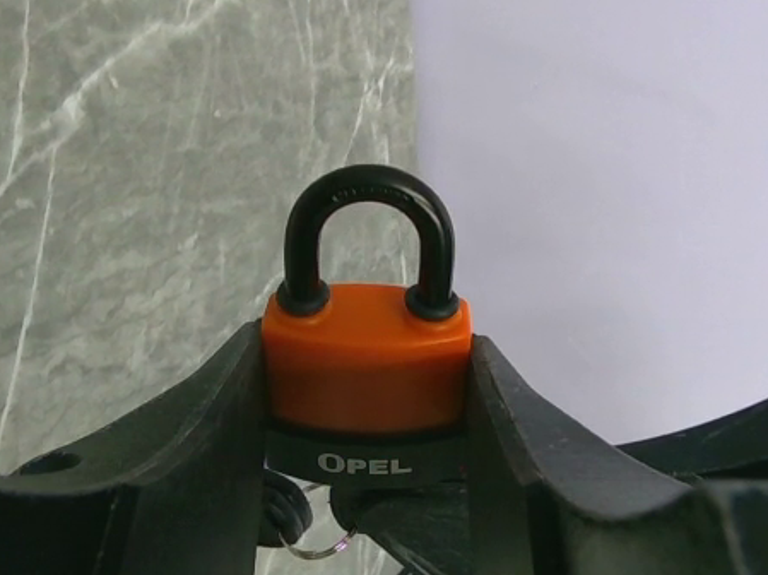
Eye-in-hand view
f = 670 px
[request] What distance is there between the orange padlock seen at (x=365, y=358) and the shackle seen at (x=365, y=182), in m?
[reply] 0.034
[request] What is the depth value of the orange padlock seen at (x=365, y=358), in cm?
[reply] 12.9
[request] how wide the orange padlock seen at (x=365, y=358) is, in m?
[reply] 0.041
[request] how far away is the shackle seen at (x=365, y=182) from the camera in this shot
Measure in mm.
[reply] 122
